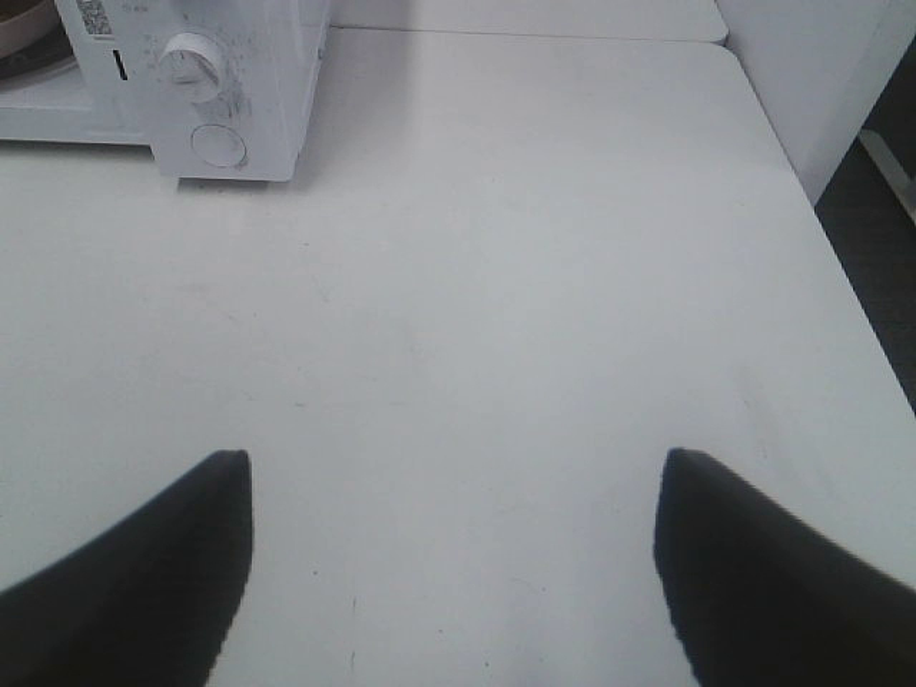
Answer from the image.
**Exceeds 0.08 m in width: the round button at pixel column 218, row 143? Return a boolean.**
False

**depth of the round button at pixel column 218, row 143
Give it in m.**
0.49

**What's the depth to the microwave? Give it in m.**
0.43

